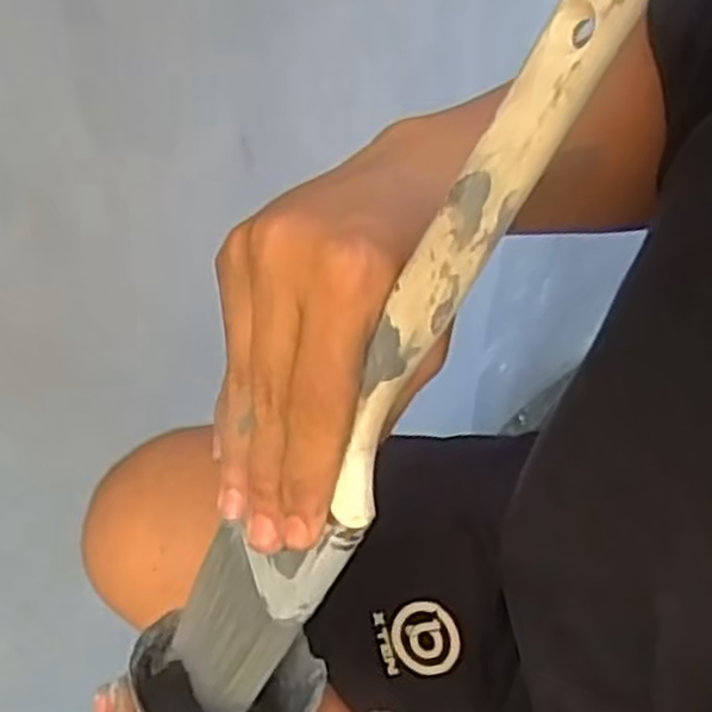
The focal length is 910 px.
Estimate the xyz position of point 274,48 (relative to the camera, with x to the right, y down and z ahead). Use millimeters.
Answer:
(-72, -273, 806)

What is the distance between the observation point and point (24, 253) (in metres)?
0.74

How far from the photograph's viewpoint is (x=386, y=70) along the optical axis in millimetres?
942

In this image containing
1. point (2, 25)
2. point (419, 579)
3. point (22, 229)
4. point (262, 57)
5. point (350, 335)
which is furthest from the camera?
point (262, 57)

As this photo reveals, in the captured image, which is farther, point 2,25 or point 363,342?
point 2,25

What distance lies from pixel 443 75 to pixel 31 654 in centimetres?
90.9

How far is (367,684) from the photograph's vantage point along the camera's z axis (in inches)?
21.26

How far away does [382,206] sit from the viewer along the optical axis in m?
0.30

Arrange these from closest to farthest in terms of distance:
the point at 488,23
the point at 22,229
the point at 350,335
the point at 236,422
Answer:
the point at 350,335 → the point at 236,422 → the point at 22,229 → the point at 488,23

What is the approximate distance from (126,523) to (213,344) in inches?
18.74

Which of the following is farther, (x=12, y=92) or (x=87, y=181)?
(x=87, y=181)

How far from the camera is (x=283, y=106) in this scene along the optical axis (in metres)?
0.86

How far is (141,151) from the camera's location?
0.78 m

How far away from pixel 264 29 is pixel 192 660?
1.940ft

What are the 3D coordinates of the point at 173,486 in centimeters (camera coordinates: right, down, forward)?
(-11.0, 7.8, 55.3)

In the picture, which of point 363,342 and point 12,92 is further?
point 12,92

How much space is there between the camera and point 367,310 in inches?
10.86

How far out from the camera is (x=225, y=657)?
0.33m

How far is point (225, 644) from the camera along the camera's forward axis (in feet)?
1.08

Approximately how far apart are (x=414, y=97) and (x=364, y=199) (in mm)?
740

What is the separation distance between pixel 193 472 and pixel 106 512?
0.184 ft

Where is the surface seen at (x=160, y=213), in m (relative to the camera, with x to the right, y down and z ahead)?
(-0.180, -0.131, 0.840)

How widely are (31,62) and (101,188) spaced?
148 mm
